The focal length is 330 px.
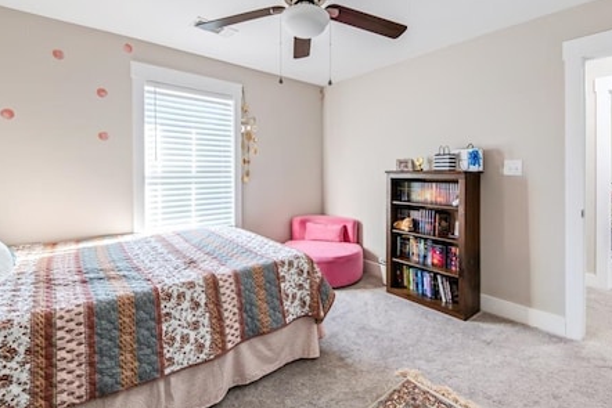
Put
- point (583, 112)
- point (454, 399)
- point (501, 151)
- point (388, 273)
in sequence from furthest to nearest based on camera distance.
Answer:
1. point (388, 273)
2. point (501, 151)
3. point (583, 112)
4. point (454, 399)

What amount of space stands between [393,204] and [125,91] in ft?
8.83

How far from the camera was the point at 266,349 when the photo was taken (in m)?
2.03

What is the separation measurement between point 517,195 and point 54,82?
3.76 meters

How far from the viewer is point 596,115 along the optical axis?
3376 mm

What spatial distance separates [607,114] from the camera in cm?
335

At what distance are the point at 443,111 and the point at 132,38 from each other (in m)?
2.90

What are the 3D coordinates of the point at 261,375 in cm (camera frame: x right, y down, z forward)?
(-26, 98, 200)

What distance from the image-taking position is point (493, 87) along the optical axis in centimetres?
266

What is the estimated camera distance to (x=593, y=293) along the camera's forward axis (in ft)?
10.7

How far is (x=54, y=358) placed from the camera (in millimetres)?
1368

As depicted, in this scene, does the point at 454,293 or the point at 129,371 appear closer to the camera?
the point at 129,371

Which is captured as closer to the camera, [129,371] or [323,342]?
[129,371]

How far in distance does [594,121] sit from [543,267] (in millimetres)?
2026

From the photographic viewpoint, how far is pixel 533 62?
7.96 feet

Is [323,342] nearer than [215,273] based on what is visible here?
No

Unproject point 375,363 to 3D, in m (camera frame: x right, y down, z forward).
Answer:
(0.44, 0.99, 2.17)

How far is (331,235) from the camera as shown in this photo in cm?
387

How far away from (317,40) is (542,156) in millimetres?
2021

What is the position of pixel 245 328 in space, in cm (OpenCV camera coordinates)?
(-34, 69, 190)

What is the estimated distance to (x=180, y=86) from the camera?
3.07 meters

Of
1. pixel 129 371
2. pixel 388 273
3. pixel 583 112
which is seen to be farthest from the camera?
pixel 388 273

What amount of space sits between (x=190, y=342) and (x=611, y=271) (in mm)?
4645
